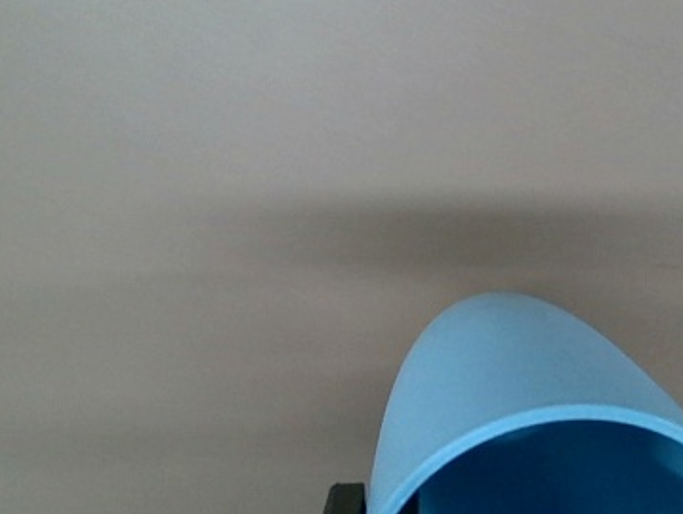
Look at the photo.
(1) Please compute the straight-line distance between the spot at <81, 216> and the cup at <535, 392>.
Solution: 24.4 cm
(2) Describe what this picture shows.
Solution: A smooth light blue, cup-like object with a darker blue inside is partly in view at the lower right, in front of a plain greyish-beige surface with a soft shadow.
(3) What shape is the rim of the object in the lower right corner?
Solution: Curved, like an arch
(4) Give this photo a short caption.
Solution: Blue cup-like object against a plain surface
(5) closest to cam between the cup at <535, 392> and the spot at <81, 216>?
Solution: the cup at <535, 392>
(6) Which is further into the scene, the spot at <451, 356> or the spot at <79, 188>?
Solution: the spot at <79, 188>
